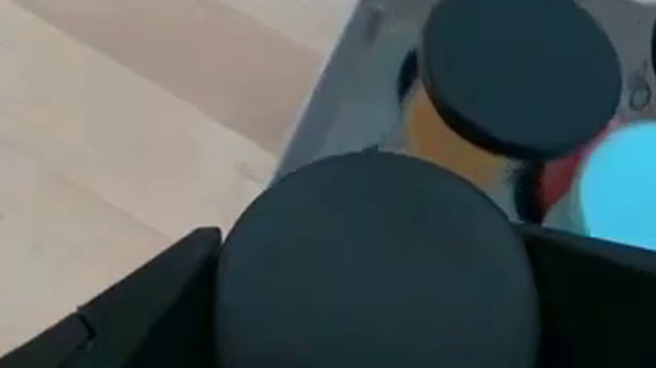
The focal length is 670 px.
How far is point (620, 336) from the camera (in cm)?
7.3
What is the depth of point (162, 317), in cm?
7.4
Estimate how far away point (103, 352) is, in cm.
6.5
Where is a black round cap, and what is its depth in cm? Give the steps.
Location: (370, 330)
Endpoints: (215, 324), (538, 324)
Size in pixels = 538 - 215 = 323 px
Real size: about 4.3 cm
Depth = focal length * real size / size in pixels = 670 * 4.3 / 323 = 8.9 cm
